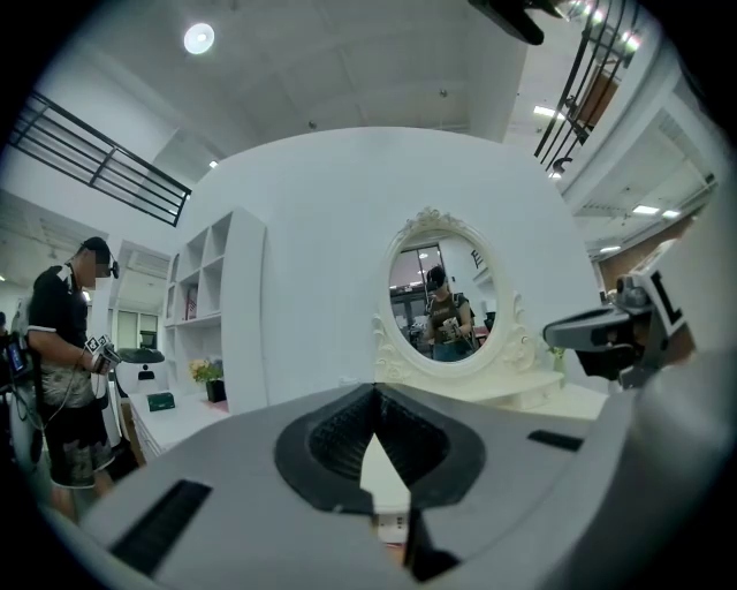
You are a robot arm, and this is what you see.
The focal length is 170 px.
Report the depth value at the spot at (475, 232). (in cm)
65.9 cm
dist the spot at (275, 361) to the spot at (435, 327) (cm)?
83.2 cm
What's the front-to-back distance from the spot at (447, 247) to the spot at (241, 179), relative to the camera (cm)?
63.1 cm
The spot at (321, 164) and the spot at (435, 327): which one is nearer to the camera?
The spot at (435, 327)
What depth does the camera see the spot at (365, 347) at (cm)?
72.5 cm
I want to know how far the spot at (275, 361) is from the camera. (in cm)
84.5 cm
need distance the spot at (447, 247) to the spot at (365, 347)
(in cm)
56.6 cm
